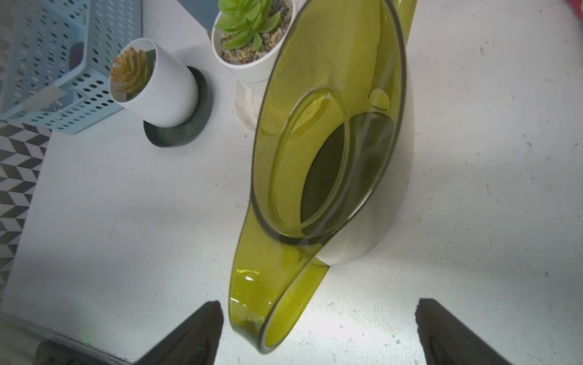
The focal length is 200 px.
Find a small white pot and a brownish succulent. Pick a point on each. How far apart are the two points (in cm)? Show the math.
Small white pot: at (165, 103), depth ≈ 28.7 cm
Brownish succulent: at (130, 72), depth ≈ 27.1 cm
Gap in the image plane ≈ 4.7 cm
Depth gap = 28.7 − 27.1 = 1.6 cm
Distance = √(gap in the image plane² + depth gap²) = √(4.7² + 1.6²) = 5.0 cm
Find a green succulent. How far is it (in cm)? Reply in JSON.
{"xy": [243, 22], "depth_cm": 18.7}
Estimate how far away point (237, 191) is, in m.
0.279
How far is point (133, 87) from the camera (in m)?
0.278
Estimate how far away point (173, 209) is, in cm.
30.3
